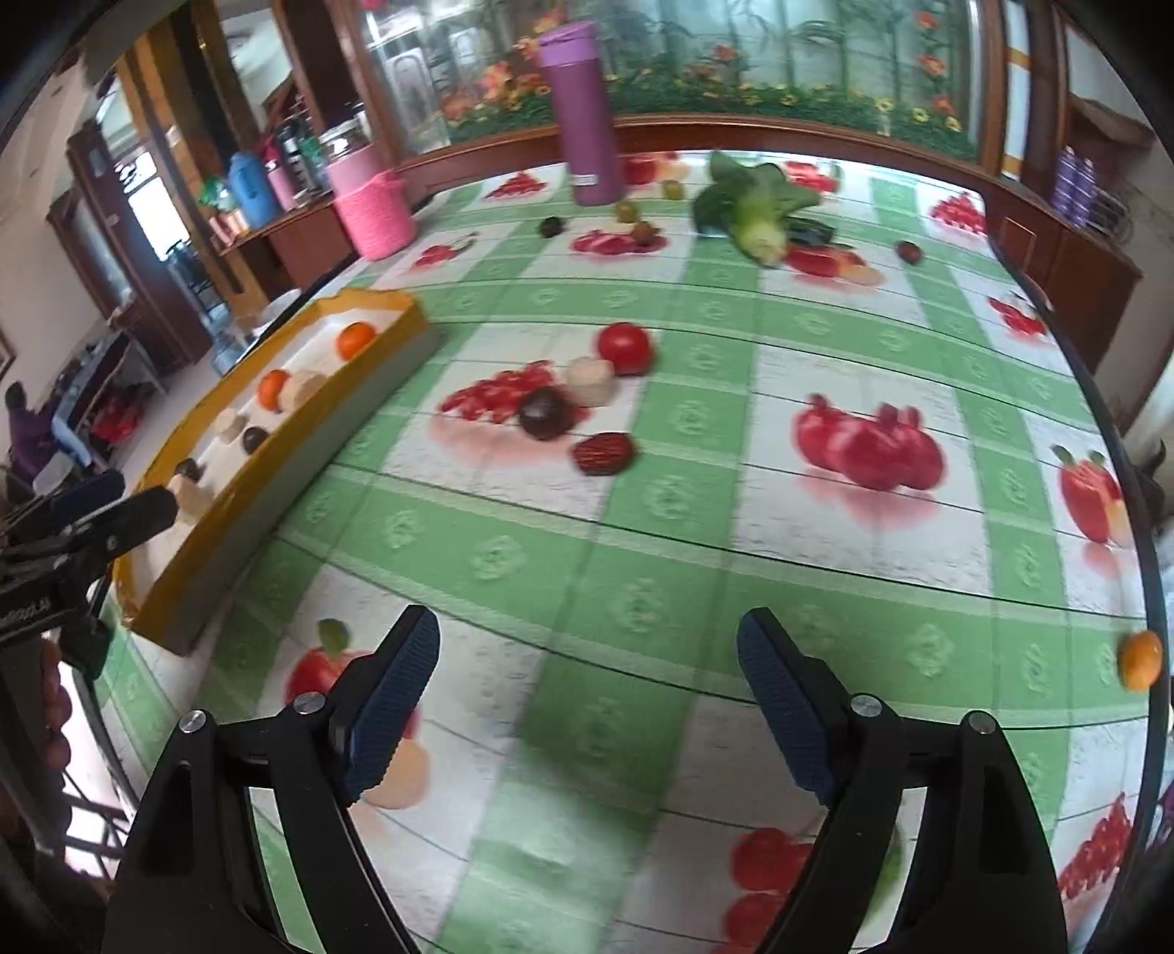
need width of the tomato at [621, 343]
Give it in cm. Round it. 3 centimetres
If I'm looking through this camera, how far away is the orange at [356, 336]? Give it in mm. 296 millimetres
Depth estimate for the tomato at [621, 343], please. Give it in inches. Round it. 9 inches
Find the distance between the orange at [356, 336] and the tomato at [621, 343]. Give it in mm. 205 millimetres
